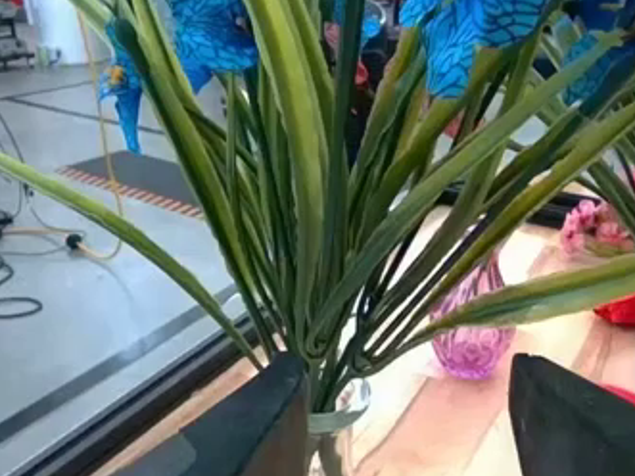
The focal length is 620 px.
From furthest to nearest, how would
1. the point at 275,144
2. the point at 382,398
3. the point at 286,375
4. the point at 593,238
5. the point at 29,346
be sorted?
the point at 29,346
the point at 593,238
the point at 382,398
the point at 275,144
the point at 286,375

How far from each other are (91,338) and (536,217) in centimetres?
167.2

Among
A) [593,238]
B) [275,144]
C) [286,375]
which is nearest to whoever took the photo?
[286,375]

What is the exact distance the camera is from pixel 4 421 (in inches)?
64.96

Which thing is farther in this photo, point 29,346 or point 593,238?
point 29,346

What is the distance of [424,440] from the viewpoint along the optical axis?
378mm

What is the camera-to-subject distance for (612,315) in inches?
19.36

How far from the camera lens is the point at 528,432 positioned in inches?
3.63

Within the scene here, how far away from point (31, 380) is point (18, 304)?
18.60 inches

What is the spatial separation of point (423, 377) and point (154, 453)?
38.8 centimetres

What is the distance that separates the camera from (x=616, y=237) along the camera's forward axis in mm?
583

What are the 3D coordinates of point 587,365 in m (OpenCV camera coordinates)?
(0.201, 0.094, 0.444)

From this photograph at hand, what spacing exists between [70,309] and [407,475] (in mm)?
2028

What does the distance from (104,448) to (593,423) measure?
13.58 inches

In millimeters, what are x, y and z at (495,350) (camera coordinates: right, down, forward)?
(126, 79, 428)

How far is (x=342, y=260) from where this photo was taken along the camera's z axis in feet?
0.435

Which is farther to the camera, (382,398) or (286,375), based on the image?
(382,398)

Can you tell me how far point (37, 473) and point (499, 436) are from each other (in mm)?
269

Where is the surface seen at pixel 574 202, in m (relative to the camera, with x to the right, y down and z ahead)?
(0.296, -0.041, 0.700)

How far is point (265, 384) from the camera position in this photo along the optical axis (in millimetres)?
89

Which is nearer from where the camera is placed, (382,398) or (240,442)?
(240,442)

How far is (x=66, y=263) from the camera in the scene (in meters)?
2.485

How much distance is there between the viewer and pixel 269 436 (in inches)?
2.92
